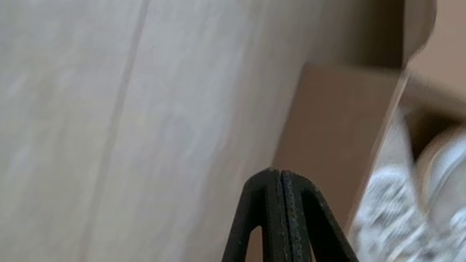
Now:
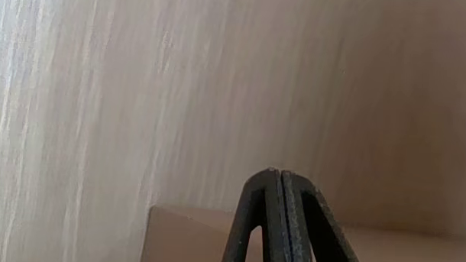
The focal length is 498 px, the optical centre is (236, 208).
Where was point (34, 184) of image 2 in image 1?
[291, 65]
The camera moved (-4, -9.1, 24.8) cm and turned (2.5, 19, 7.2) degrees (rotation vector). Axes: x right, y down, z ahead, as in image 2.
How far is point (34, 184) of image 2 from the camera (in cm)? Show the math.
In image 1: (291, 65)
Lens distortion: small
With the camera's turn undone = (291, 65) rotated by (-2.5, -19, -7.2) degrees = (107, 90)
Shift in y = 90 - 184 = -94 px
Pixels from centre = 90 - 208 = -118 px
Depth = (focal length × move down - pixels from centre × move ahead) / shift = (498 × (-9.1) - (-118) × 24.8) / (-94) = (-4531.8 - (-2926.4)) / (-94) = -1605.4 / (-94) = 17.1 cm
